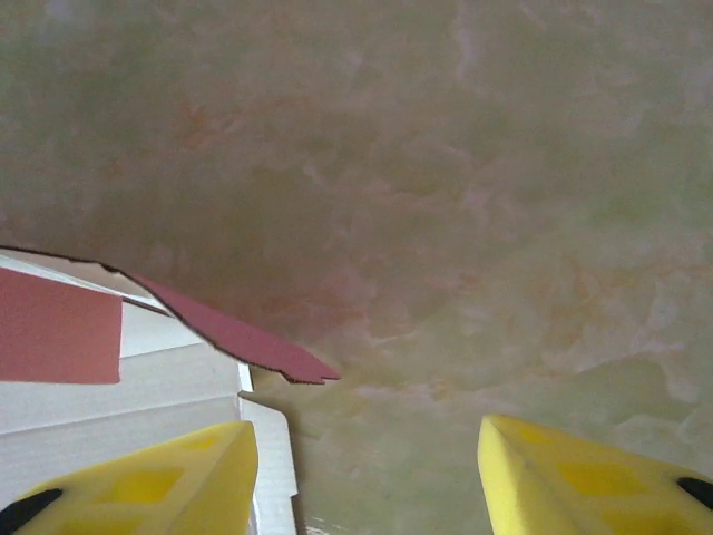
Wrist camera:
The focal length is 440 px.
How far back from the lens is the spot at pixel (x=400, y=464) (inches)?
7.6
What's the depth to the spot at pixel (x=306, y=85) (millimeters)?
223
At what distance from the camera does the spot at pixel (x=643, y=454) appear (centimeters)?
18.2
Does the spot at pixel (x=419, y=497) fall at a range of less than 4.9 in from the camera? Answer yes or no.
no
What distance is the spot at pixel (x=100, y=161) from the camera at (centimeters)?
23.2
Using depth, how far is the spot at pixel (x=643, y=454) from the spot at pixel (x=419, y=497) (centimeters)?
9.7
